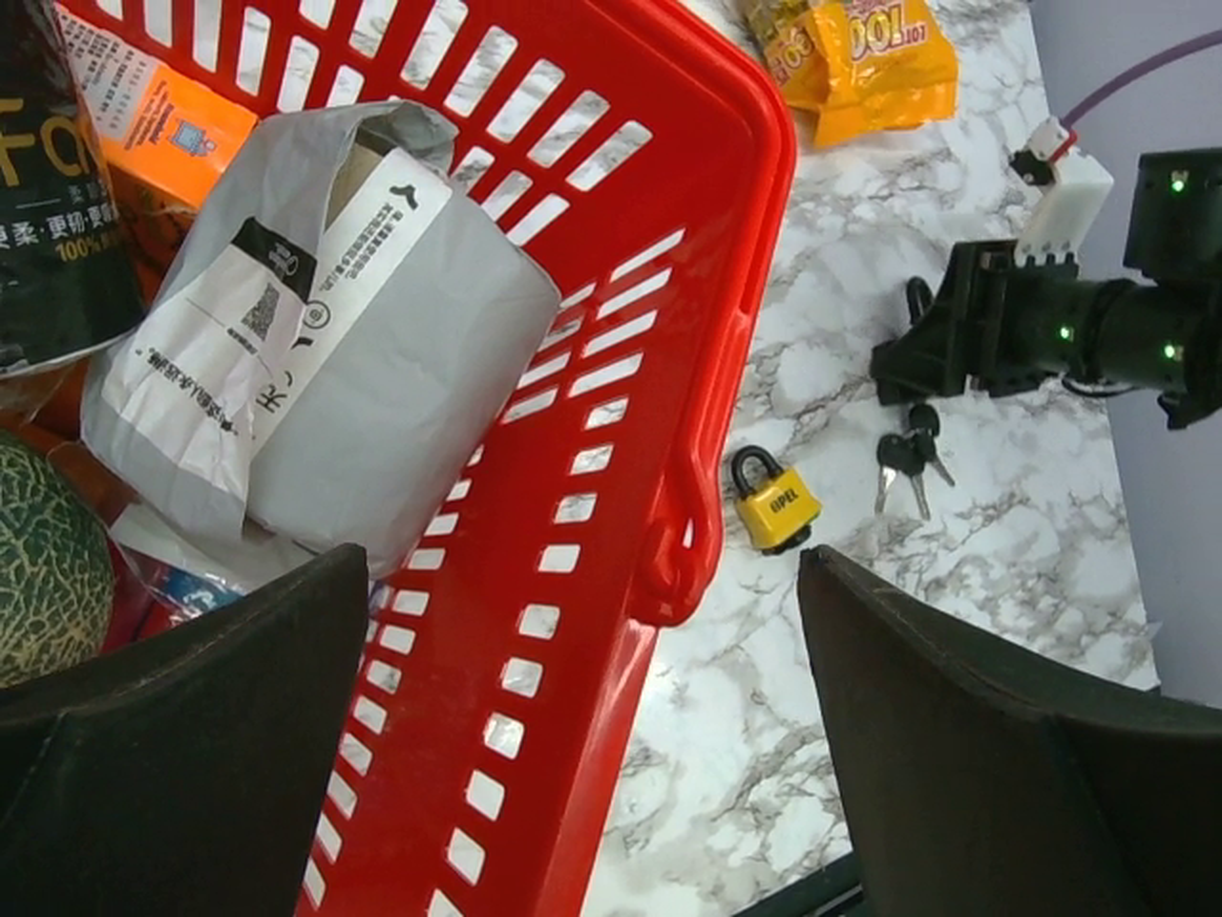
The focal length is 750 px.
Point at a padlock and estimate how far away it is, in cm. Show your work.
Pixel: (778, 511)
Opposite edges: (739, 511), (802, 483)
Apparent size = √((802 - 739)² + (511 - 483)²) = 69 px
Physical size ≈ 4.5 cm
Distance = focal length × physical size / apparent size = 750 × 4.5 / 69 = 48.9 cm
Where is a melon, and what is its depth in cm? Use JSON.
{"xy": [58, 574], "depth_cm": 20.6}
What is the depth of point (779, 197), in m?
0.21
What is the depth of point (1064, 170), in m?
0.43
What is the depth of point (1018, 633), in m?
0.62
